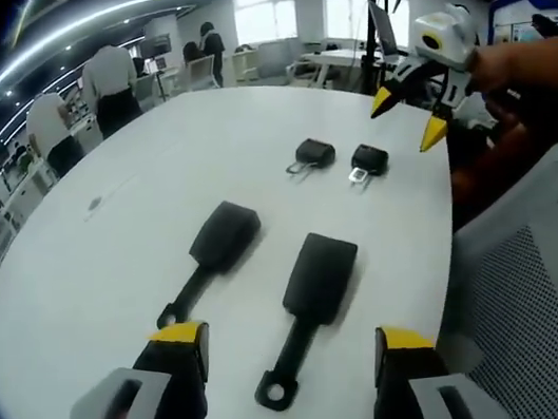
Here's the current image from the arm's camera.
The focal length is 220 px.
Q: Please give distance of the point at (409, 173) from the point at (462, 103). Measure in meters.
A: 0.144 m
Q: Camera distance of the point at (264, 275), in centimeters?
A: 20.9 cm
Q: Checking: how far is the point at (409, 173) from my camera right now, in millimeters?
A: 300 mm
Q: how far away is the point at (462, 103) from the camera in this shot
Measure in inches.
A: 6.9 in
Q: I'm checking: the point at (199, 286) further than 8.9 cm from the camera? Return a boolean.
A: true
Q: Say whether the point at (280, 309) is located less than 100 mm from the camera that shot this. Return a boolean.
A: false
